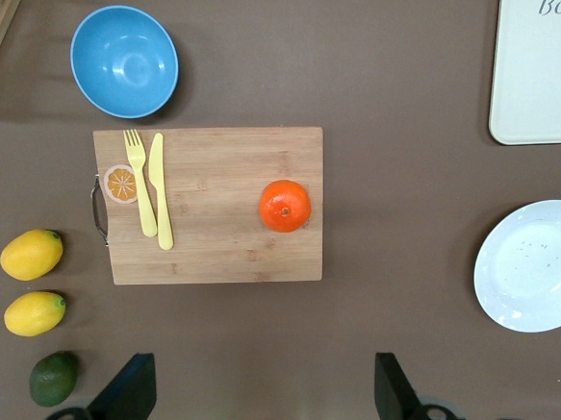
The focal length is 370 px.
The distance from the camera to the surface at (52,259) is 21.6 inches.
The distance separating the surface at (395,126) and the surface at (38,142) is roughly 20.6 inches.
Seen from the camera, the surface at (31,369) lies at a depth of 24.7 inches.
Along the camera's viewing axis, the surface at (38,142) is 21.6 inches out.
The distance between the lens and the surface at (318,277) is 23.1 inches.
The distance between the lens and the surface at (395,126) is 21.8 inches.
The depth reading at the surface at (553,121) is 21.6 inches.
